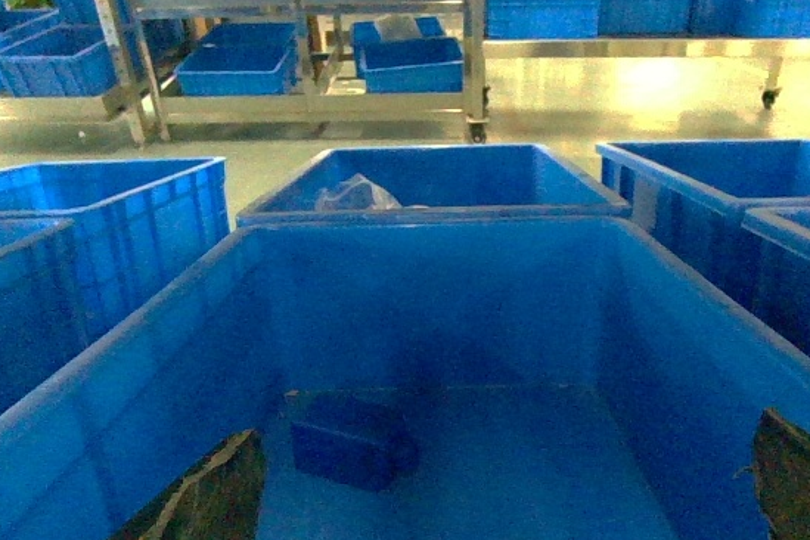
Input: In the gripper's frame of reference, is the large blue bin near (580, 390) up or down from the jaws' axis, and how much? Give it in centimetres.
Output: Move 25.4 centimetres down.
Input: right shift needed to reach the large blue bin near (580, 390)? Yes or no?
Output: Yes.
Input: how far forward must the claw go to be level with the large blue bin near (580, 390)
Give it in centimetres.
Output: Looks like 34.0 centimetres.
